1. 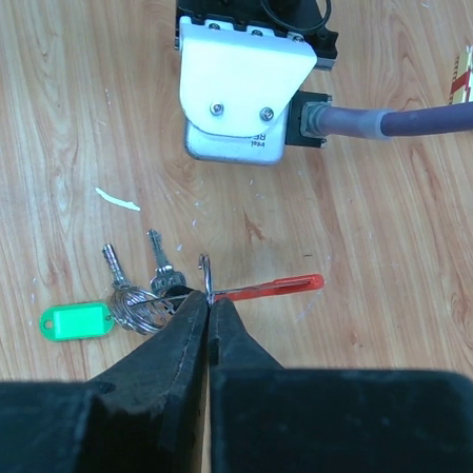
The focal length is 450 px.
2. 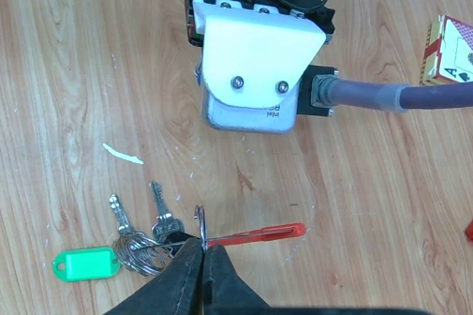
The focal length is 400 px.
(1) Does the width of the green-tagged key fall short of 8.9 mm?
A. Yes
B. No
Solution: B.
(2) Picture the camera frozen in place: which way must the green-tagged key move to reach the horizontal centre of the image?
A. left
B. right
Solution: B.
